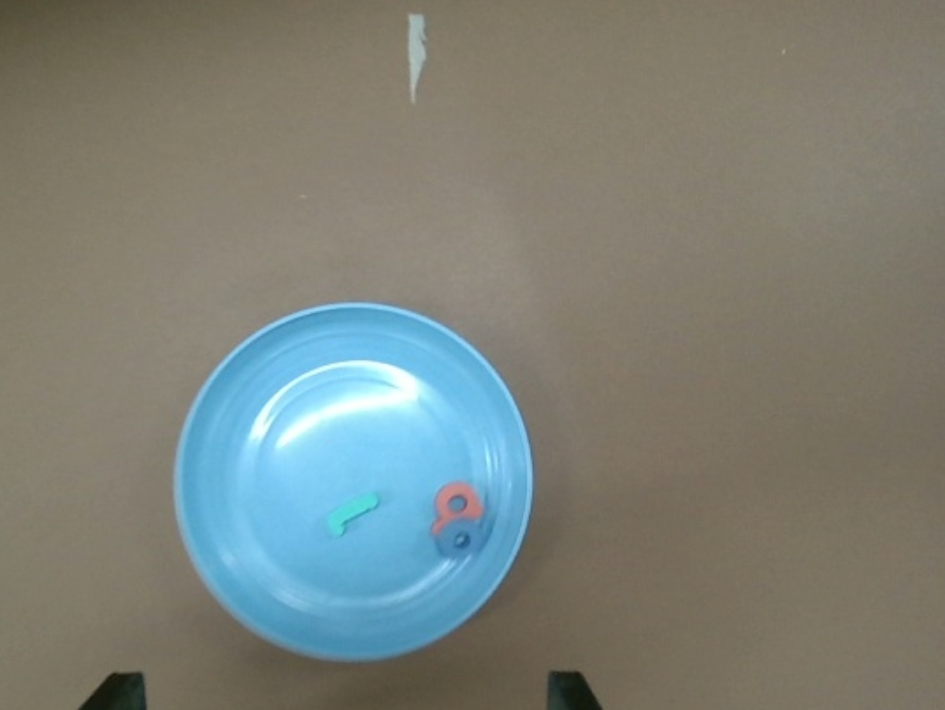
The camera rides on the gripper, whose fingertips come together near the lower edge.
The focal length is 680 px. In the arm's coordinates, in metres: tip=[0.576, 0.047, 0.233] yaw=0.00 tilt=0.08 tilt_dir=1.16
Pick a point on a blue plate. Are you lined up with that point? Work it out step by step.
Blue plate: at (352, 510)
Spot straight below the gripper: (362, 532)
Error right in the picture ≈ -0.005 m
Error up in the picture ≈ 0.014 m
Picture right, in the arm's axes = (cos(yaw), sin(yaw)) = (cos(0.00), sin(0.00)) = (1.000, 0.000)
Picture up, in the arm's axes = (-sin(yaw), cos(yaw)) = (0.000, 1.000)
Move = error right · picture right + error up · picture up = -0.005 · (1.000, 0.000) + 0.014 · (0.000, 1.000) = (-0.005, 0.014) m
Goal = tip + move = (0.576, 0.047) + (-0.005, 0.014) = (0.571, 0.061) m
Distance to move = √((-0.005)² + 0.014²) = 0.015 m
Lined up (within 0.02 m)? 0.015 < 0.02, so yes
